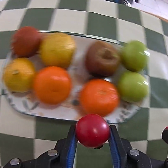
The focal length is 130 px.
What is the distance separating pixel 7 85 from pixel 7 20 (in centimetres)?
19.5

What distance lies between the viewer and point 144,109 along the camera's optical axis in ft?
0.850

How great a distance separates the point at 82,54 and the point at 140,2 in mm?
1728

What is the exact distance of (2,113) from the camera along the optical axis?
0.212 meters

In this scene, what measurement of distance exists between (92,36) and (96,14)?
0.074m

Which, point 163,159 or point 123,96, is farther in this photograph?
point 163,159

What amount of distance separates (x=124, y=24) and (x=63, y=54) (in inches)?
8.19

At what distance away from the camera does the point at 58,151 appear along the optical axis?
3.01 inches

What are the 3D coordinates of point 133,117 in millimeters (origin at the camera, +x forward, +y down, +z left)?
(251, 72, -106)

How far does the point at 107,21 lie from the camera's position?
11.55 inches

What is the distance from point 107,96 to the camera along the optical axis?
192 mm

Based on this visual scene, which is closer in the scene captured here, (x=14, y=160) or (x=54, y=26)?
(x=14, y=160)

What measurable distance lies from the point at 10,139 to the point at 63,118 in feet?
0.406

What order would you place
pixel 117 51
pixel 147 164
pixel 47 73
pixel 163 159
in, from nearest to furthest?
pixel 147 164 → pixel 47 73 → pixel 117 51 → pixel 163 159

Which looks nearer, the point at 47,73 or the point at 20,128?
the point at 47,73

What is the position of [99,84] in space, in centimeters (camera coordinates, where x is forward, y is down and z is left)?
(19.9, 0.1, -2.5)

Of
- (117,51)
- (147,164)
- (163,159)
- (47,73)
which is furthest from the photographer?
(163,159)

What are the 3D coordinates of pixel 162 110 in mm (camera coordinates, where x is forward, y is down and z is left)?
(267, 63, -196)

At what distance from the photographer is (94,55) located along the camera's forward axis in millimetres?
204

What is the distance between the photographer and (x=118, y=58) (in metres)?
0.204

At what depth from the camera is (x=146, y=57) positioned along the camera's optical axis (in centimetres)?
20.8

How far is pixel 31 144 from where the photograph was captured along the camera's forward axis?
0.686 ft

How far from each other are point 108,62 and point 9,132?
8.98 inches
